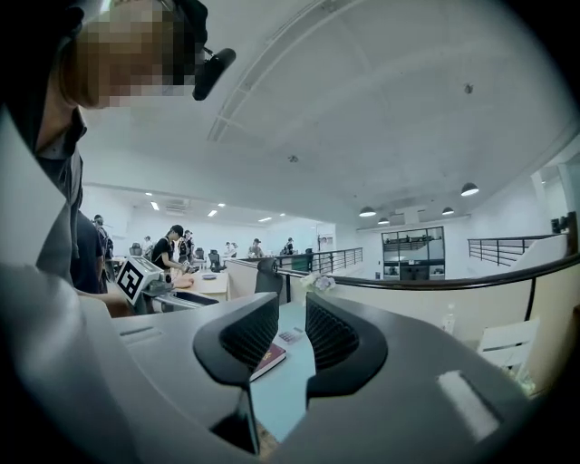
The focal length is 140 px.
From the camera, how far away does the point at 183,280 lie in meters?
1.513

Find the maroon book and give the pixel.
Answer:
(270, 359)

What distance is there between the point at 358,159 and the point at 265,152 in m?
2.468

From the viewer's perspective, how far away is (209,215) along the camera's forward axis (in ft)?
17.135

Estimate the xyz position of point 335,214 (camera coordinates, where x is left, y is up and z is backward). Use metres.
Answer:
(-1.715, 0.410, -5.062)

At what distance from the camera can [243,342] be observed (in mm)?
62

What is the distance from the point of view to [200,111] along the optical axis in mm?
1580

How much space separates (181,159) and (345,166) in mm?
3964

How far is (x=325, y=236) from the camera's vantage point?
564.2cm

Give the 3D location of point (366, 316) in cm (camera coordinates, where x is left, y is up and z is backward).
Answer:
(-4.3, -5.3, -6.3)

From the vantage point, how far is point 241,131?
235.3cm

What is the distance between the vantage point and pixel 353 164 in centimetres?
345.9

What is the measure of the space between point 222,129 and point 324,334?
9.842 ft

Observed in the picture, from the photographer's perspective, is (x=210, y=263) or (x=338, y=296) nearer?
(x=338, y=296)

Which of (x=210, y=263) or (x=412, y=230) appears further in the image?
(x=412, y=230)

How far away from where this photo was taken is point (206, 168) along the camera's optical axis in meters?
2.303

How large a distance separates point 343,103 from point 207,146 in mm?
2732

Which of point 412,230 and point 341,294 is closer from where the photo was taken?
point 341,294
